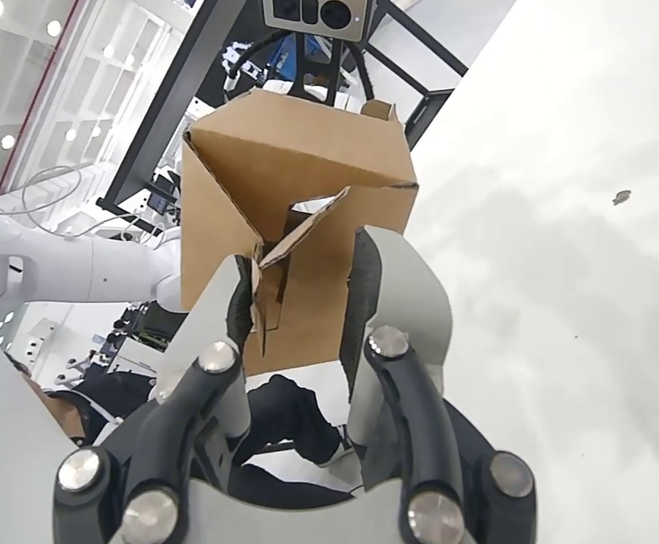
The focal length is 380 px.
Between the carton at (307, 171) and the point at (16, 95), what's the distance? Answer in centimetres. 536.6 cm
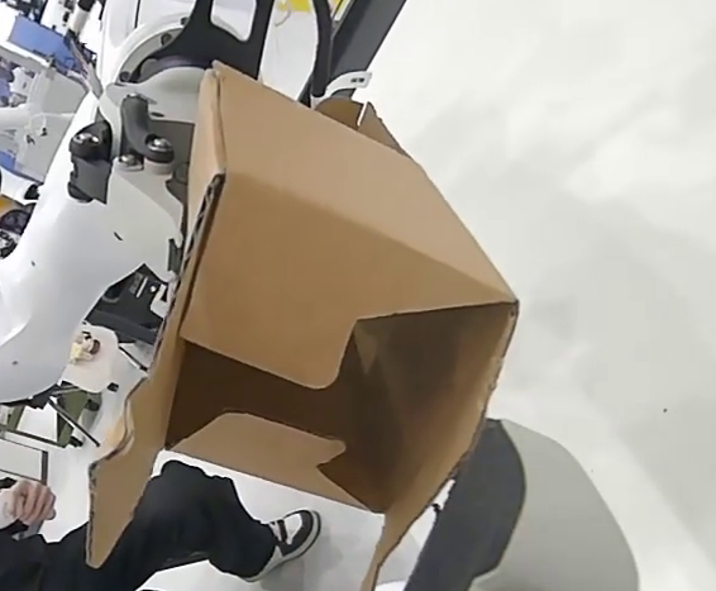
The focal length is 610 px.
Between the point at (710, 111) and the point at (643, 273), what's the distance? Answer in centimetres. 8.5 cm
